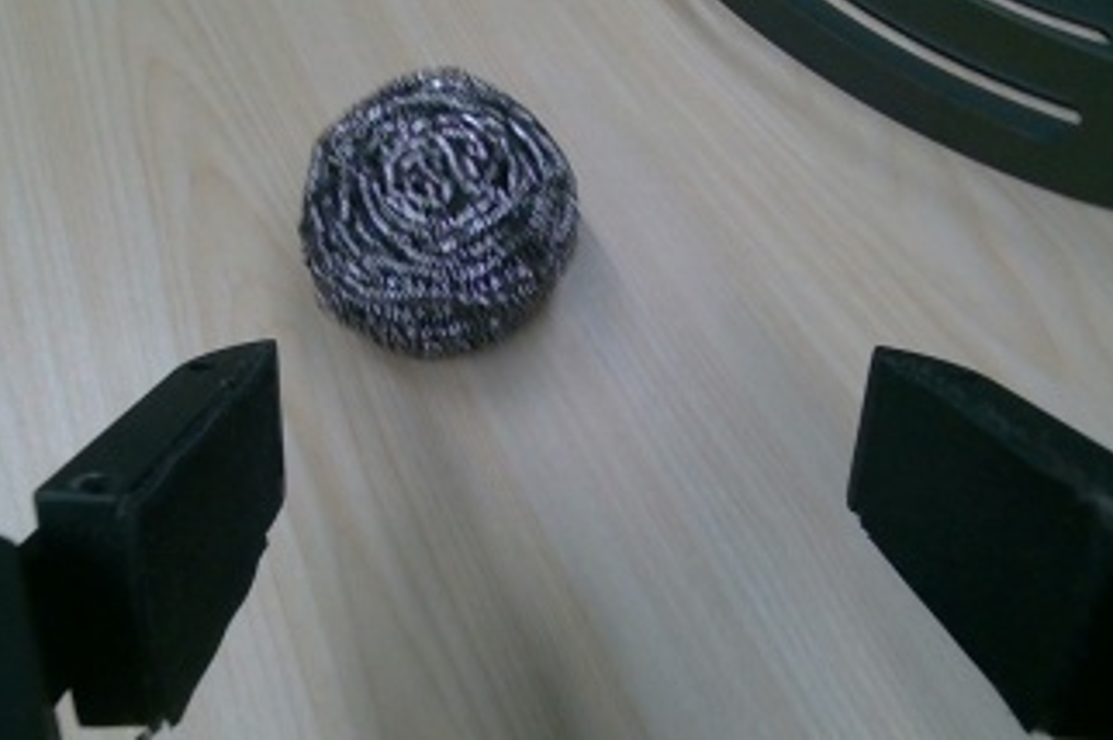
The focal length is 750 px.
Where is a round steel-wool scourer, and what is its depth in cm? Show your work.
Position in the image: (440, 212)
Edges: (365, 331), (507, 94)
Apparent size = √((507 − 365)² + (331 − 94)²) = 276 px
True size ≈ 6.1 cm
Distance = focal length × true size / apparent size = 750 × 6.1 / 276 = 16.6 cm
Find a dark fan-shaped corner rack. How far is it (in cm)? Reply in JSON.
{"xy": [1021, 25], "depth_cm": 18.2}
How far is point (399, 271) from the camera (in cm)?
15.0
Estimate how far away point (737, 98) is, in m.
0.22
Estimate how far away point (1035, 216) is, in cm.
20.4
